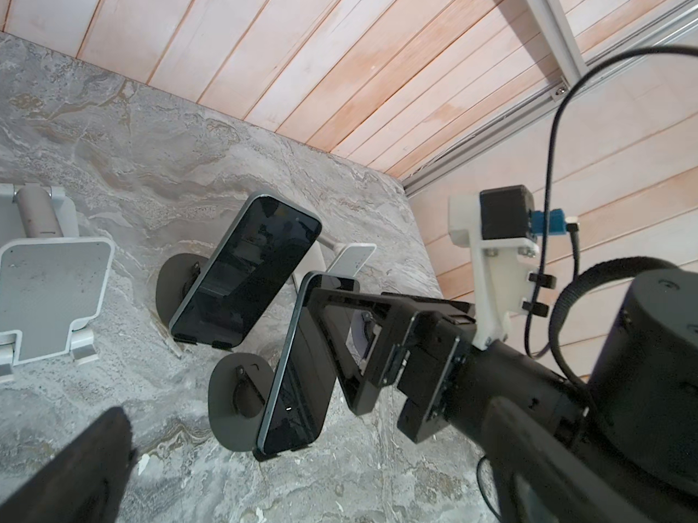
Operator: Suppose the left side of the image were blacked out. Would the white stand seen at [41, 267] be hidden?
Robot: yes
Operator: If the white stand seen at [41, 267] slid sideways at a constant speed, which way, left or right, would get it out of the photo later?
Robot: right
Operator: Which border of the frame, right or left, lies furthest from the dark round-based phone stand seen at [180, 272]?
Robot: right
